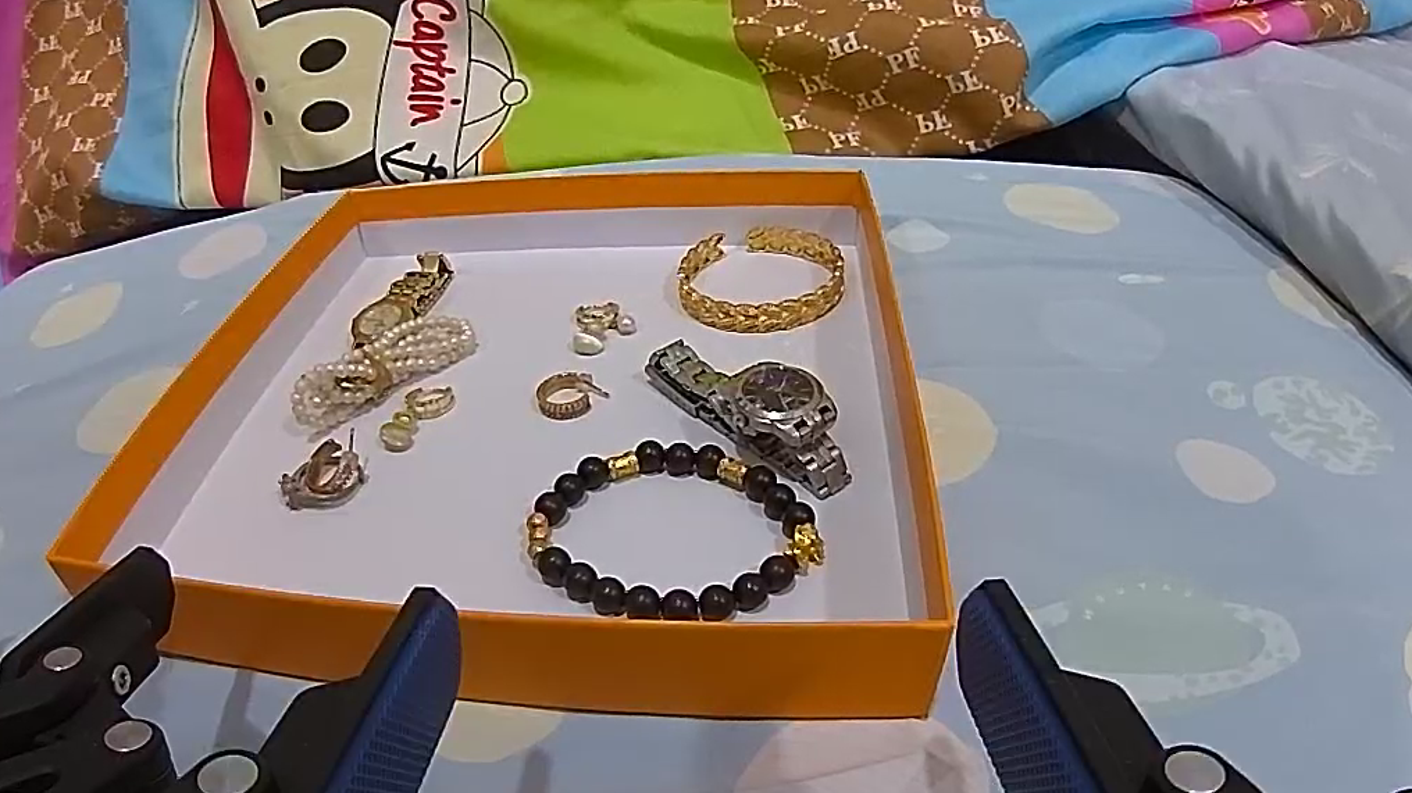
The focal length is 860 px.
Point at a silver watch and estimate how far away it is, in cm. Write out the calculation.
Position in the image: (760, 411)
Edges: (735, 443), (783, 362)
Span in pixels = √((783 - 735)² + (443 - 362)²) = 94 px
True span ≈ 2.5 cm
Depth = focal length × true span / span in pixels = 860 × 2.5 / 94 = 22.9 cm
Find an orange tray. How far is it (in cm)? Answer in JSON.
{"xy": [566, 668], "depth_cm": 15.7}
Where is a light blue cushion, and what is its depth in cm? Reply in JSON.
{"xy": [1261, 564], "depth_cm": 18.3}
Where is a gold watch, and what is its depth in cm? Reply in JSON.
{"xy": [399, 303], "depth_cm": 28.8}
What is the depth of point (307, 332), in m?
0.291
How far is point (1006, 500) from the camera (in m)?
0.211
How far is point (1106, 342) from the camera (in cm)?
26.4
